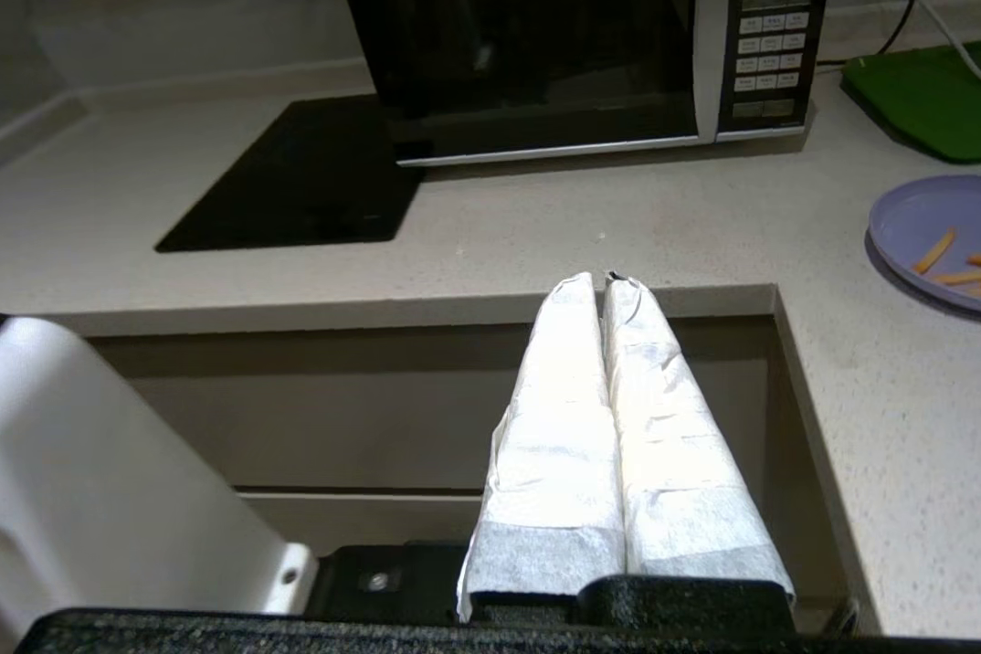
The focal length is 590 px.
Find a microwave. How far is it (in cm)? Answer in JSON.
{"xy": [521, 77], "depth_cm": 63.7}
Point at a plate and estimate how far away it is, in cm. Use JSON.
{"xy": [979, 205], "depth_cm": 54.7}
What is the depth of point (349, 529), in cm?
97.4
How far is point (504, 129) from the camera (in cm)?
68.0
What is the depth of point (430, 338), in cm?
62.5
